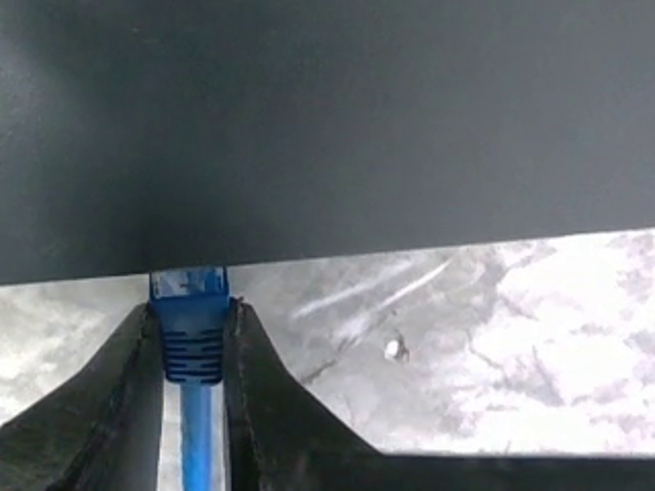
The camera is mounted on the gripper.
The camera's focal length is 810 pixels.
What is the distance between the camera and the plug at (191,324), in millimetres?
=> 139
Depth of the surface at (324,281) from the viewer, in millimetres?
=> 154
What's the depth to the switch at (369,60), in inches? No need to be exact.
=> 4
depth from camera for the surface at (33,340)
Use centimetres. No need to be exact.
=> 15
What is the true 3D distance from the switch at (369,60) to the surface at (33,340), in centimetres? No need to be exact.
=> 9
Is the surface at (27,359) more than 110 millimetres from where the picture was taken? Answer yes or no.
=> yes
